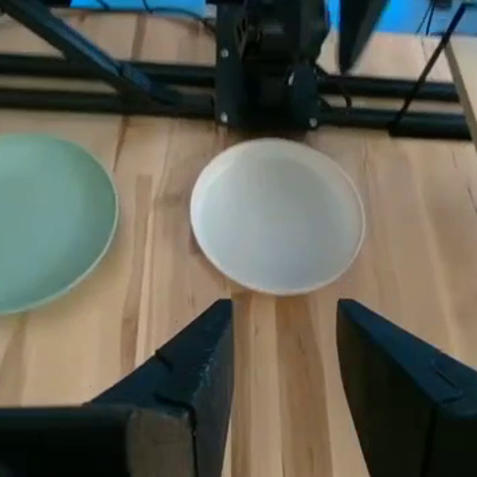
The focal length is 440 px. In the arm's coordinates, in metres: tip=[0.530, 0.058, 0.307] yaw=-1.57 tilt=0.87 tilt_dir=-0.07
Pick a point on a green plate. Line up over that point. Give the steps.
Green plate: pixel (7, 219)
Where the gripper would land: (231, 437)
Gap right in the image: about -0.237 m
Gap up in the image: about 0.201 m
Image right, in the arm's axes = (cos(yaw), sin(yaw)) = (cos(-1.57), sin(-1.57)) = (0.001, -1.000)
Image up, in the arm's axes = (-sin(yaw), cos(yaw)) = (1.000, 0.001)
Move = gap right * image right + gap up * image up = -0.237 * (0.001, -1.000) + 0.201 * (1.000, 0.001) = (0.201, 0.237) m
New position = tip + move = (0.530, 0.058) + (0.201, 0.237) = (0.731, 0.295) m
Distance to move = sqrt(0.201^2 + 0.237^2) = 0.311 m
Lined up to begin with (within 0.02 m)? 0.311 >= 0.02, so no
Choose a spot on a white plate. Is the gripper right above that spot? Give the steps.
White plate: pixel (276, 202)
Where the gripper would land: (231, 437)
Gap right in the image: about 0.043 m
Gap up in the image: about 0.241 m
Image right, in the arm's axes = (cos(yaw), sin(yaw)) = (cos(-1.57), sin(-1.57)) = (0.001, -1.000)
Image up, in the arm's axes = (-sin(yaw), cos(yaw)) = (1.000, 0.001)
Move = gap right * image right + gap up * image up = 0.043 * (0.001, -1.000) + 0.241 * (1.000, 0.001) = (0.241, -0.043) m
New position = tip + move = (0.530, 0.058) + (0.241, -0.043) = (0.771, 0.015) m
Distance to move = sqrt(0.241^2 + (-0.043)^2) = 0.245 m
Lined up (within 0.02 m)? 0.245 >= 0.02, so no
